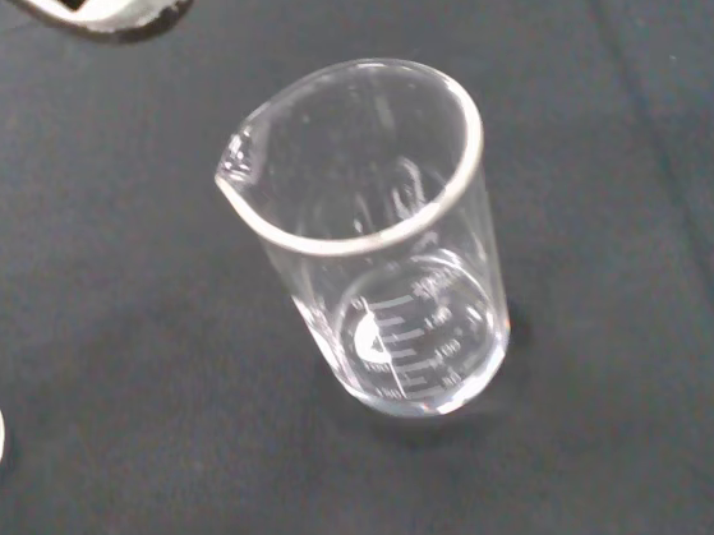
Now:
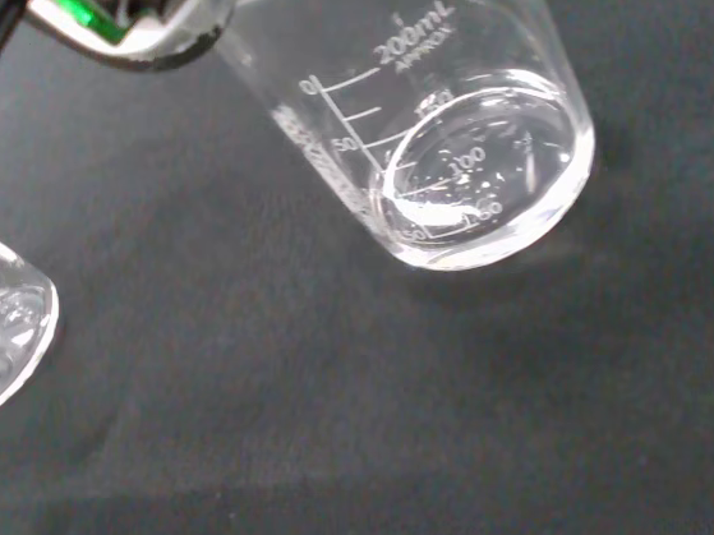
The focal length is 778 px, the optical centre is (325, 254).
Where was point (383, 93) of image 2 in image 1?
[407, 308]
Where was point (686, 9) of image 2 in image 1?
[561, 218]
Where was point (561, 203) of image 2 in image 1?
[492, 369]
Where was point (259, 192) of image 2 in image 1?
[213, 323]
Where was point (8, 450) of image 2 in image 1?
out of view
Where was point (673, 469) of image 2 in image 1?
out of view
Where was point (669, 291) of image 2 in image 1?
[573, 443]
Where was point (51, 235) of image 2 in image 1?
out of view
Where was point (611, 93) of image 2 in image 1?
[513, 279]
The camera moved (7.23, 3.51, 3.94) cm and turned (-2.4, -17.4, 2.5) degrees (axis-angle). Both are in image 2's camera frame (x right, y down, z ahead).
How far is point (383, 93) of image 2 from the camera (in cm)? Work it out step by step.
In image 1: (407, 308)
Lens distortion: small
Without the rotation = (407, 308) rotated by (2.4, 17.4, -2.5) degrees = (663, 269)
Disparity in x = 663 − 383 = 280 px
Pixels from centre = 663 − 325 = 338 px
Depth = (focal length × move right − pixels from centre × move ahead) / disparity = (778 × 7.23 − 338 × 3.94) / 280 = (5624.94 − 1331.72) / 280 = 4293.22 / 280 = 15.3 cm
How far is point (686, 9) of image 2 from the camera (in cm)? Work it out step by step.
In image 1: (561, 218)
Lens distortion: small
Without the rotation = (561, 218) rotated by (2.4, 17.4, -2.5) degrees = (854, 159)
Disparity in x = 854 − 686 = 168 px
Pixels from centre = 854 − 325 = 529 px
Depth = (focal length × move right − pixels from centre × move ahead) / disparity = (778 × 7.23 − 529 × 3.94) / 168 = (5624.94 − 2084.26) / 168 = 3540.68 / 168 = 21.1 cm
